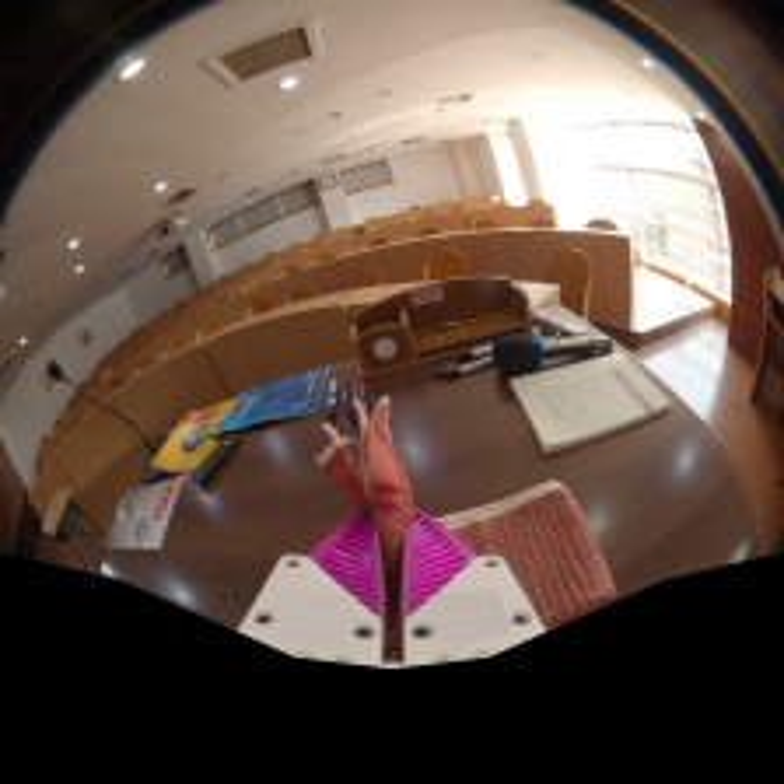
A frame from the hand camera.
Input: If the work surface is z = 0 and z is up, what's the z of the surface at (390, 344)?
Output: roughly 62 millimetres
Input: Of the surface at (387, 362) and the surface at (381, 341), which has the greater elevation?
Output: the surface at (381, 341)
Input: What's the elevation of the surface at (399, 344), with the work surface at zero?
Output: roughly 56 millimetres
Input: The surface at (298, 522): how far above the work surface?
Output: roughly 0 millimetres
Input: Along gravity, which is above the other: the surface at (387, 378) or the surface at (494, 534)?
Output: the surface at (494, 534)
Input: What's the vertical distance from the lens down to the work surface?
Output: roughly 328 millimetres
